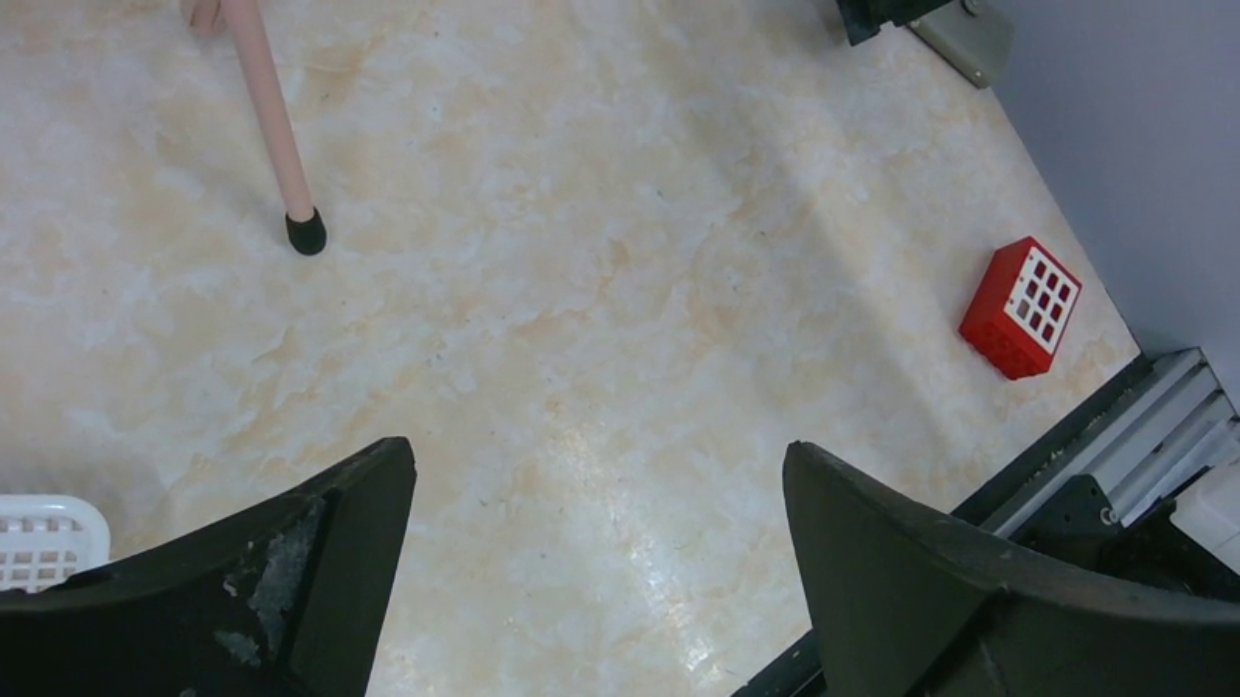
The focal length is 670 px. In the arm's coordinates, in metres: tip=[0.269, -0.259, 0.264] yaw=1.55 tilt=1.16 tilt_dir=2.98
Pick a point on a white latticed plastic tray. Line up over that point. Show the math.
White latticed plastic tray: at (2, 544)
Going straight down, the gripper lands at: (449, 519)
Offset right in the image ≈ -0.202 m
Offset up in the image ≈ -0.017 m
Image right, in the arm's axes = (cos(yaw), sin(yaw)) = (cos(1.55), sin(1.55)) = (0.021, 1.000)
Image up, in the arm's axes = (-sin(yaw), cos(yaw)) = (-1.000, 0.021)
Move = offset right × image right + offset up × image up = -0.202 × (0.021, 1.000) + (-0.017) × (-1.000, 0.021) = (0.013, -0.202) m
Goal = tip + move = (0.269, -0.259) + (0.013, -0.202) = (0.282, -0.461) m
Length of the move = √(0.013² + (-0.202)²) = 0.202 m
Already lined up (within 0.02 m)? 0.202 ≥ 0.02, so no
